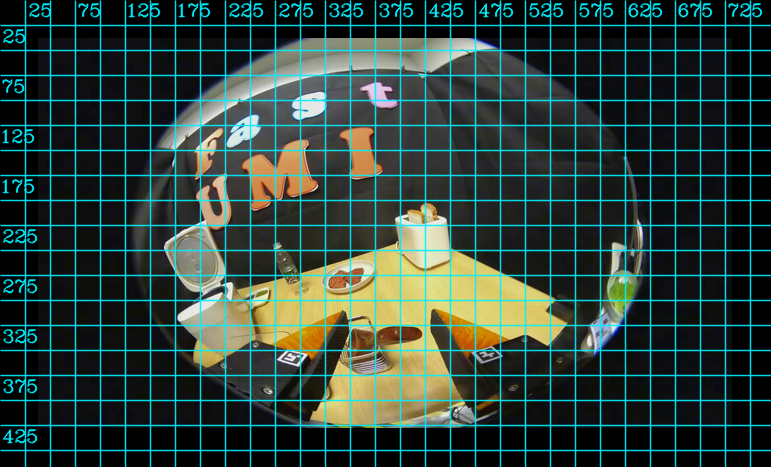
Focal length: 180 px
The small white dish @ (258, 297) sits 56cm from the camera.
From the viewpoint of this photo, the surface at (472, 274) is 44cm away.
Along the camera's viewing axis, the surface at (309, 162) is 68cm out.
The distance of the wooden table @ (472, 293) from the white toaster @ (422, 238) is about 22cm.
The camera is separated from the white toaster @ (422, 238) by 49cm.
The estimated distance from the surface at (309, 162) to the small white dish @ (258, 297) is 73cm.
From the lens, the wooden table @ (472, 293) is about 37cm away.
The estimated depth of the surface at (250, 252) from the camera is 69cm.
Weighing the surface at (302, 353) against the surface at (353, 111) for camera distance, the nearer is the surface at (302, 353).
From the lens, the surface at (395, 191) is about 83cm away.
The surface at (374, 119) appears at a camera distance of 69cm.
